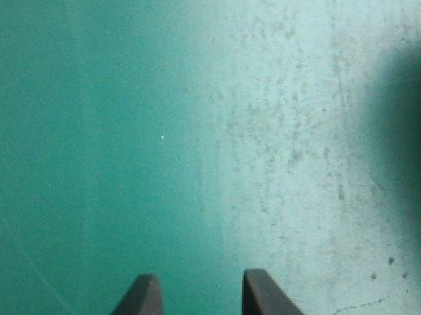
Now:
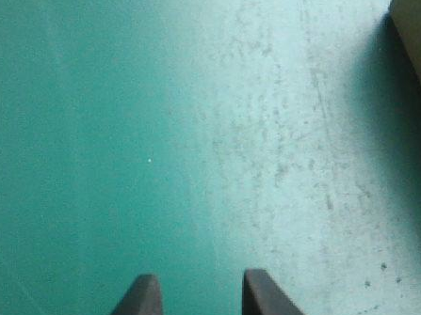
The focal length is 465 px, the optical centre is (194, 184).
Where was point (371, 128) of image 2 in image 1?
[390, 120]
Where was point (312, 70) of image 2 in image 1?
[334, 56]
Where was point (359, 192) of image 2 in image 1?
[372, 184]
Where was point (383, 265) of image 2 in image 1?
[391, 259]
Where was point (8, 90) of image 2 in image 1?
[24, 56]
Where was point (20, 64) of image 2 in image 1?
[37, 30]
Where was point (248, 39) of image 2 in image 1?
[271, 20]
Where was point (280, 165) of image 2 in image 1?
[294, 152]
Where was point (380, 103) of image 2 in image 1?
[401, 96]
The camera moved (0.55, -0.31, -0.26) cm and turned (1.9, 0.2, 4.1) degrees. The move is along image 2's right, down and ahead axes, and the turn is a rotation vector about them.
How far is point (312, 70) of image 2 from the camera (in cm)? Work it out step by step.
In image 1: (334, 56)
Lens distortion: small
Without the rotation = (334, 56) rotated by (-1.9, -0.2, -4.1) degrees = (322, 63)
Disparity in x = 322 - 312 = 10 px
Pixels from centre = 322 - 194 = 128 px
Depth = (focal length * move right - pixels from centre * move ahead) / disparity = (465 * 0.55 - 128 * (-0.26)) / 10 = (255.75 - (-33.28)) / 10 = 289.03 / 10 = 28.9 cm
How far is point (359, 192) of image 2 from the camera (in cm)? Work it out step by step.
In image 1: (372, 184)
Lens distortion: small
Without the rotation = (372, 184) rotated by (-1.9, -0.2, -4.1) degrees = (370, 187)
Disparity in x = 370 - 359 = 11 px
Pixels from centre = 370 - 194 = 176 px
Depth = (focal length * move right - pixels from centre * move ahead) / disparity = (465 * 0.55 - 176 * (-0.26)) / 11 = (255.75 - (-45.76)) / 11 = 301.51 / 11 = 27.4 cm
